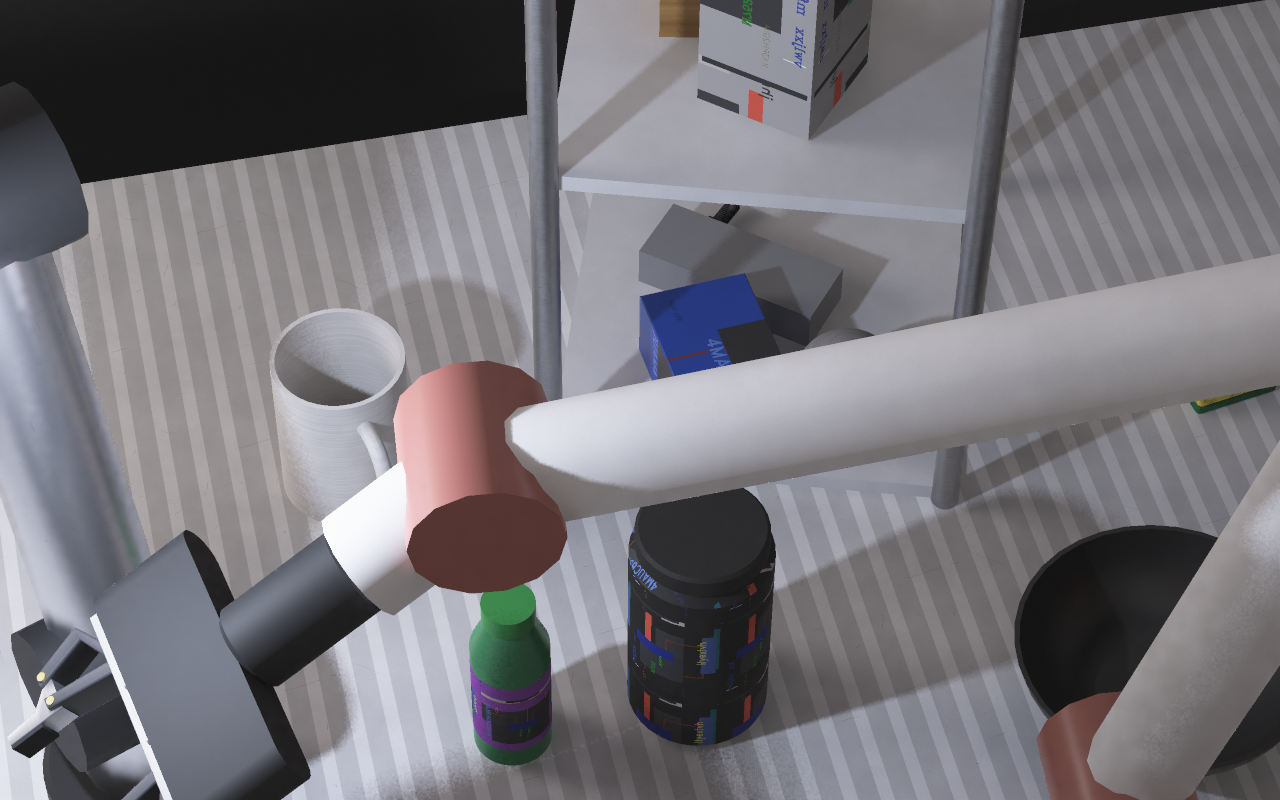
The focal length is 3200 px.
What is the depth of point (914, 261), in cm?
203.7
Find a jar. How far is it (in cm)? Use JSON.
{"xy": [700, 616], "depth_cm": 170.6}
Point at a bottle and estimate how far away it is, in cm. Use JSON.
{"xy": [511, 678], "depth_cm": 173.2}
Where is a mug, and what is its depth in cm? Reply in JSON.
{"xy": [335, 376], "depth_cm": 191.8}
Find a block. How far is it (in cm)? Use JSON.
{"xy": [730, 250], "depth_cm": 200.4}
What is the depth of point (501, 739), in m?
1.777
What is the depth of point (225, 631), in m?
1.469
